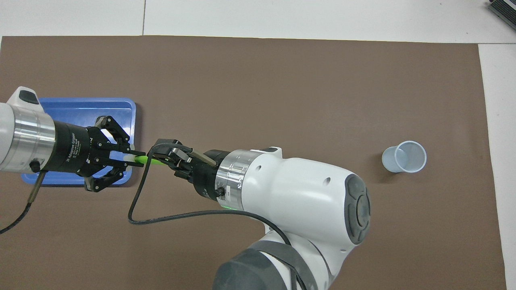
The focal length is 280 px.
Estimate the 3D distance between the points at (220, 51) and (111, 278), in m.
0.779
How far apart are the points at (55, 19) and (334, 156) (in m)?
1.043
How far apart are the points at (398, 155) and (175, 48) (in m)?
0.805
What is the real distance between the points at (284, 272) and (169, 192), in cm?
65.1
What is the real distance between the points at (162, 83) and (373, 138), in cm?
71.0
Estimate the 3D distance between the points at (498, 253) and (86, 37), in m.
1.488
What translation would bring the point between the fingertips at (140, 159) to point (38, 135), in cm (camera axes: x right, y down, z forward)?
-5.0, -4.1, -19.7
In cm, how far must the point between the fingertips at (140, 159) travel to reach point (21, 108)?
22.0
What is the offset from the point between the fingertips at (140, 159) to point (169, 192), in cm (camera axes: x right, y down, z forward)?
-3.6, 11.8, 29.7
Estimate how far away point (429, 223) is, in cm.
85.4
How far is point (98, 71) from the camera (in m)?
0.909
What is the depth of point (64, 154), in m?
0.397
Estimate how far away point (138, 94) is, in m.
0.894
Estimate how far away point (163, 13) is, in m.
0.941
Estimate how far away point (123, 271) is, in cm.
81.5
